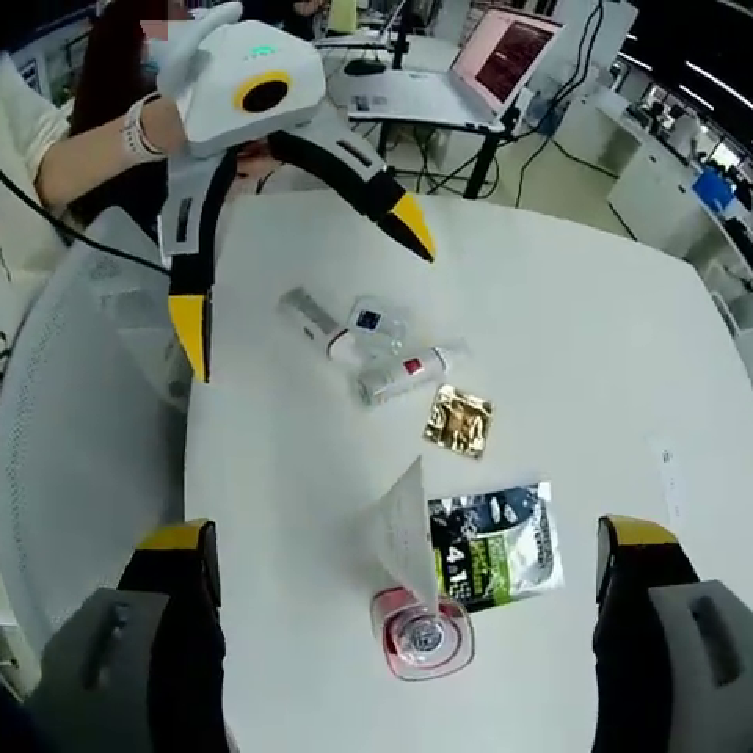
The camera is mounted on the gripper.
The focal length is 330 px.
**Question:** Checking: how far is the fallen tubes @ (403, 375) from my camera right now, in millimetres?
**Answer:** 312 mm

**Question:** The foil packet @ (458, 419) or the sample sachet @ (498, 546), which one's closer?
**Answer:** The sample sachet

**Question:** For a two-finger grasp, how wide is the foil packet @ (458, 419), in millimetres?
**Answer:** 64 mm

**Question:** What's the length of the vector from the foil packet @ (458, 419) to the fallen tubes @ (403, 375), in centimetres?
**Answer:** 7.4 cm

